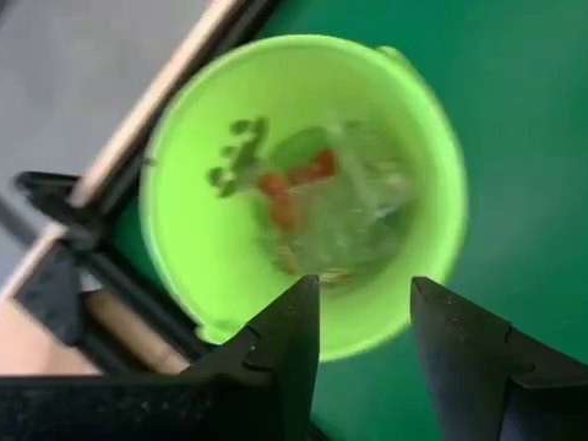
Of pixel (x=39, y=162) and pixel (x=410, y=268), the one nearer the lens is pixel (x=410, y=268).
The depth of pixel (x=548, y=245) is 26.3 cm.
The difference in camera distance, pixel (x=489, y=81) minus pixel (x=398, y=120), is 5.7 cm.
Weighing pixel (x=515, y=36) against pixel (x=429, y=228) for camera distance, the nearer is pixel (x=429, y=228).
